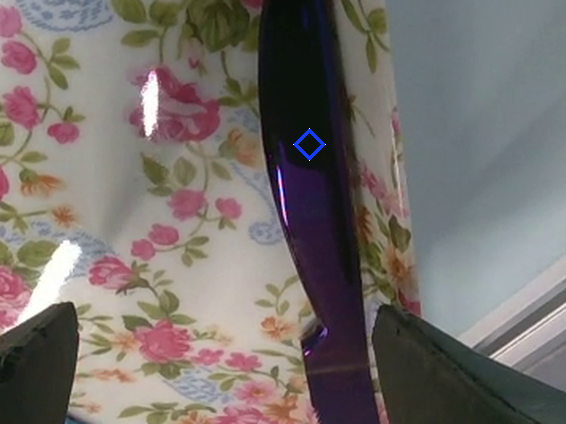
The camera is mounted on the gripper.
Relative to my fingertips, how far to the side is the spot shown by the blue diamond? Right by 18 millimetres.
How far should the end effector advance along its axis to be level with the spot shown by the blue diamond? 17 millimetres.
